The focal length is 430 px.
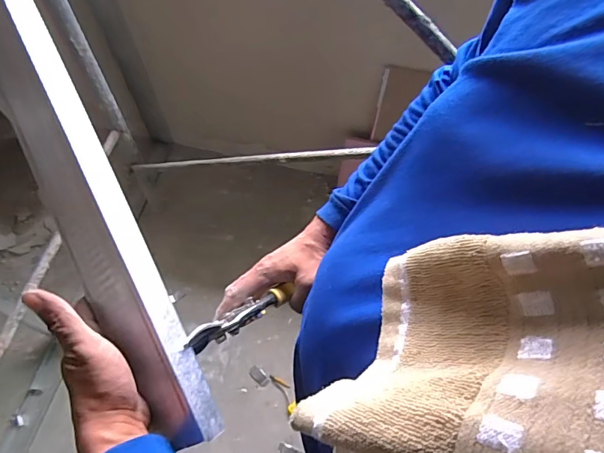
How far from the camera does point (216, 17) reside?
3.991 ft

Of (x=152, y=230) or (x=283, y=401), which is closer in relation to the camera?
(x=283, y=401)

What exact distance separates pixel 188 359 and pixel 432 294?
0.24 meters

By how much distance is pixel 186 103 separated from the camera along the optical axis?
151.7 centimetres

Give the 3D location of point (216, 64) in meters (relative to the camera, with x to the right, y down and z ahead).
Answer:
(-0.274, -0.519, 1.372)

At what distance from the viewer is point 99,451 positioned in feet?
1.01

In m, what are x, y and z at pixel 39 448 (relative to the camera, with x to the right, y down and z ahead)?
(-0.742, 0.628, 1.216)

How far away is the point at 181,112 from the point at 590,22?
1.49 metres

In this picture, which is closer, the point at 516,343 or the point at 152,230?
the point at 516,343

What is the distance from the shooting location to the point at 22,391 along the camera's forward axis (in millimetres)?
1269

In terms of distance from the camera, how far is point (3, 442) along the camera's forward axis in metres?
1.22

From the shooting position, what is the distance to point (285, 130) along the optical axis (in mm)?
1595

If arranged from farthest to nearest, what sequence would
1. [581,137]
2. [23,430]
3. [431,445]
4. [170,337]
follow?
[23,430]
[170,337]
[581,137]
[431,445]

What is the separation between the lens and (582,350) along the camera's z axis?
0.496 feet

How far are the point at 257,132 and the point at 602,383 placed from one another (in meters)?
1.53

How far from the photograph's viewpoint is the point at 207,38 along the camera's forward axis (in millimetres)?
1290

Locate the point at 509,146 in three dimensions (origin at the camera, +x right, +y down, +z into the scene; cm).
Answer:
(11.0, -4.2, 22.4)

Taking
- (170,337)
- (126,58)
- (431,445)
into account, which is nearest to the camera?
(431,445)

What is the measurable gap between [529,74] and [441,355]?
152 millimetres

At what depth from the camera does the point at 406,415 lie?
0.17 metres

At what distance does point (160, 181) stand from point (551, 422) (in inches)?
60.72

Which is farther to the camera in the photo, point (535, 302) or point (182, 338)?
point (182, 338)

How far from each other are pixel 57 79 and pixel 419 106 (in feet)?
1.22
